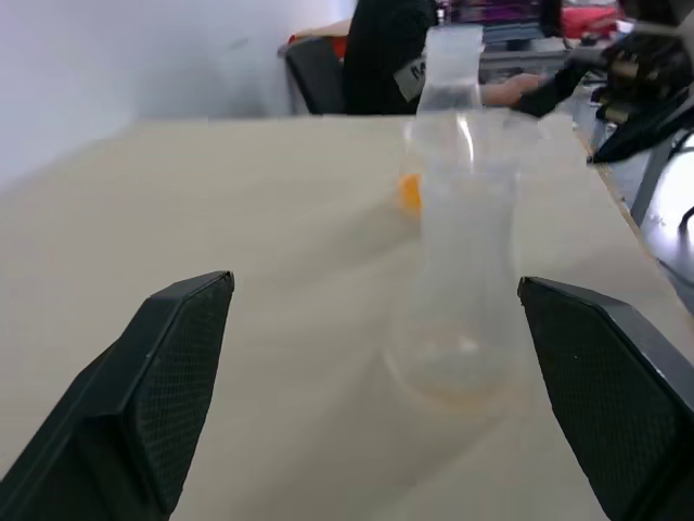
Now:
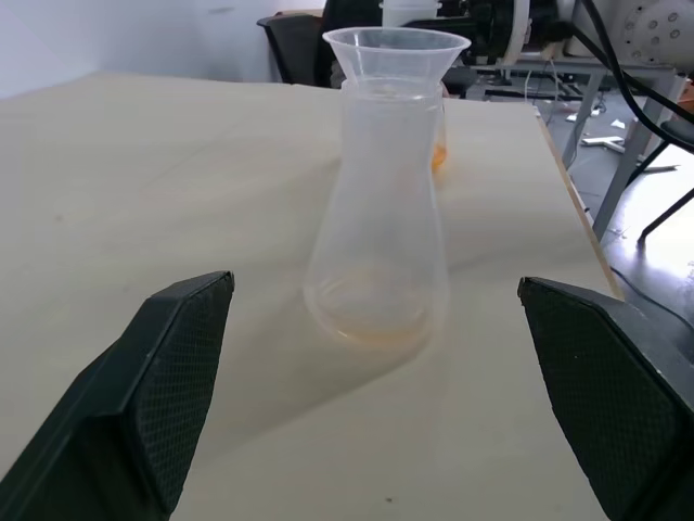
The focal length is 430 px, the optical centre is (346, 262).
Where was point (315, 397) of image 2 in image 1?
[379, 460]
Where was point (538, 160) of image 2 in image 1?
[568, 175]
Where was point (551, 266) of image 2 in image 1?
hidden
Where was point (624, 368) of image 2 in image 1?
on the gripper
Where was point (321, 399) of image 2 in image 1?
[385, 462]
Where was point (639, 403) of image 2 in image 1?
on the gripper
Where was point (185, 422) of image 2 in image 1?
on the gripper
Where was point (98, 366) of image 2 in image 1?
on the gripper
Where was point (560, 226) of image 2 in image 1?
[598, 250]
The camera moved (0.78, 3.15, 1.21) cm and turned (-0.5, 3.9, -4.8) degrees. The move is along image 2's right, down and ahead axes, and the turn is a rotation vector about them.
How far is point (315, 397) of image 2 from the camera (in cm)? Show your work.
Match in image 1: (379, 460)
Lens distortion: small
With the camera's turn undone = (379, 460) rotated by (0.5, -3.9, 4.8) degrees = (333, 456)
Parallax in y = 456 - 397 = 59 px
Pixels from centre = 456 - 262 = 194 px
Depth = (focal length * move down - pixels from centre * move ahead) / parallax = (430 * 3.15 - 194 * 1.21) / 59 = (1354.5 - 234.74) / 59 = 1119.76 / 59 = 19.0 cm
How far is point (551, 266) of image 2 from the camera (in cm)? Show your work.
Match in image 1: hidden, so can't triangulate
Depth ≈ 28.6 cm
